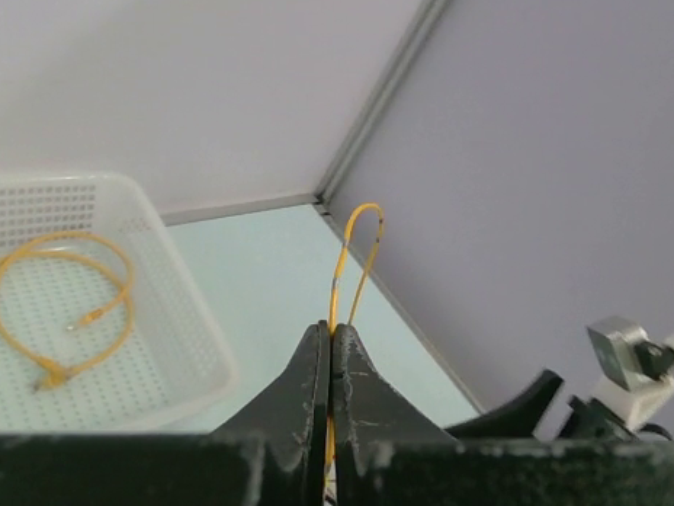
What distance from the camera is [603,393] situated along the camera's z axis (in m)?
0.379

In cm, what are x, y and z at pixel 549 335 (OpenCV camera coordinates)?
(32.4, 12.5, 85.9)

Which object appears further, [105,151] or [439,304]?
[439,304]

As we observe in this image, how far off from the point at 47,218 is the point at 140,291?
14.4 centimetres

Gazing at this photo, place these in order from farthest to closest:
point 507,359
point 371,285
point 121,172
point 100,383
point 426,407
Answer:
1. point 371,285
2. point 507,359
3. point 426,407
4. point 121,172
5. point 100,383

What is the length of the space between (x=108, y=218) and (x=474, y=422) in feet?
1.781

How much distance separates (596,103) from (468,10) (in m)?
0.245

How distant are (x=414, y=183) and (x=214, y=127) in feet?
1.175

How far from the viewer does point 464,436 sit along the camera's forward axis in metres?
0.416

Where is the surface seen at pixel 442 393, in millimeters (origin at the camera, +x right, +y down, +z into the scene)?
(164, 219, 877)

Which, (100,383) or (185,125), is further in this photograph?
(185,125)

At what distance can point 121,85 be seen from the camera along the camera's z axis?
660 millimetres

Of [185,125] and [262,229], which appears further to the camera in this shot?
[262,229]

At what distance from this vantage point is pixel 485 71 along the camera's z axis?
86.0 cm

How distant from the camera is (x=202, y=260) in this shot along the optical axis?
2.751ft

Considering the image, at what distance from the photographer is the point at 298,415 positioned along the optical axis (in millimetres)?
86

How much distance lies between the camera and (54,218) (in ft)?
2.321

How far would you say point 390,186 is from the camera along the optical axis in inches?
40.17

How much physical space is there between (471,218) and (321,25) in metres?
0.374

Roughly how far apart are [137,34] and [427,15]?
466mm

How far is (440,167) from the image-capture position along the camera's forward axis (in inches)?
37.09

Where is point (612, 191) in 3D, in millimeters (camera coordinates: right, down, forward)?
(371, -83, 763)

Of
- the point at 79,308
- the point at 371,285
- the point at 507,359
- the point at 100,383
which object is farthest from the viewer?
the point at 371,285
